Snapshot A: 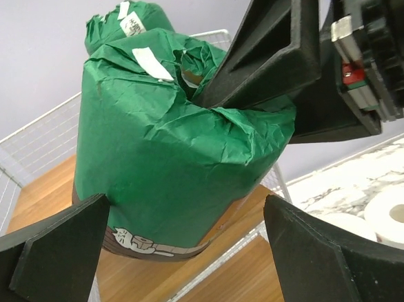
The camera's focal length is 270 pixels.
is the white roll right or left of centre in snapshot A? Right.
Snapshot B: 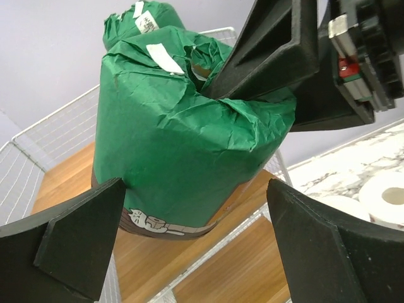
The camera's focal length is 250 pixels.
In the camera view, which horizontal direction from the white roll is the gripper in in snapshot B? Left.
